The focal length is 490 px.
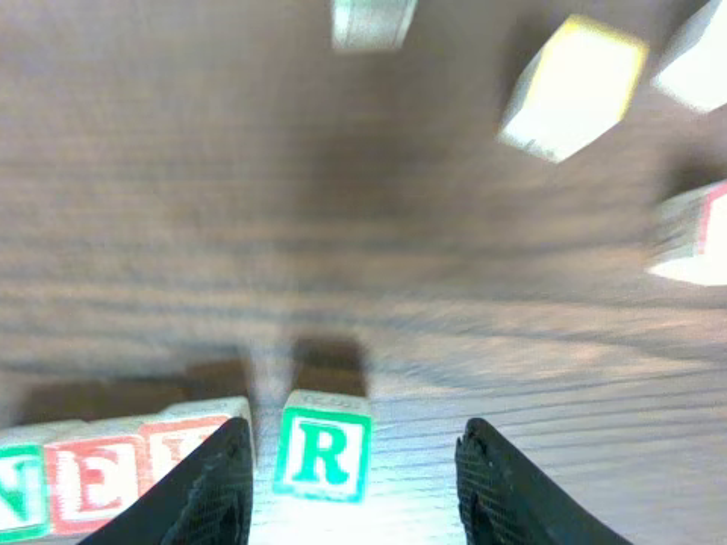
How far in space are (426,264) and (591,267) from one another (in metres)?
0.067

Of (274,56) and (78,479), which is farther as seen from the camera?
(274,56)

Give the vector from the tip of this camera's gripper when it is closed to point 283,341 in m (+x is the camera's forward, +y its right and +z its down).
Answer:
(0.096, -0.028, -0.007)

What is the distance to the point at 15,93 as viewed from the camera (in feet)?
0.625

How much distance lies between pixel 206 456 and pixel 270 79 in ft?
0.529

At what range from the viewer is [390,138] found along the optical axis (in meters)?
0.198

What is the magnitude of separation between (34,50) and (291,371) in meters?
0.165

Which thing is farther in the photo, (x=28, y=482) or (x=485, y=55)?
(x=485, y=55)

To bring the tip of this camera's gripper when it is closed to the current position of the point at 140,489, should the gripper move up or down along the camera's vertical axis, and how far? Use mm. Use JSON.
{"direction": "down", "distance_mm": 36}

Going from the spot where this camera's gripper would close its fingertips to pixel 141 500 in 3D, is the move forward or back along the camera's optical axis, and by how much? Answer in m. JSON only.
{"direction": "back", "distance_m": 0.033}

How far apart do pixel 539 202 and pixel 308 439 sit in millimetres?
128

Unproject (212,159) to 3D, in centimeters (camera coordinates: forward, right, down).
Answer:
(19.3, -6.0, -4.5)

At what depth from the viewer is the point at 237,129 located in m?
0.194

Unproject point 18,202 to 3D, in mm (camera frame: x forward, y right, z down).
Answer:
(188, -135, -28)

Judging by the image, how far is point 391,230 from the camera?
196mm

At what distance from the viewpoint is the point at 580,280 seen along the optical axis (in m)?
0.199

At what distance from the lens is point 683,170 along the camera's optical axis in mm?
205

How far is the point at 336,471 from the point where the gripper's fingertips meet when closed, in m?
0.070

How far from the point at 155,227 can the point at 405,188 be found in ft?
0.327

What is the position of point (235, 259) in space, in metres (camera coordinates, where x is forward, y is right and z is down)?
(0.191, -0.050, -0.005)

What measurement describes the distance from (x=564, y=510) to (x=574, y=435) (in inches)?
5.89

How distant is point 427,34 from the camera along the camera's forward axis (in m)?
0.202

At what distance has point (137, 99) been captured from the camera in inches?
7.59

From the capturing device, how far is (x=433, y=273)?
196 millimetres
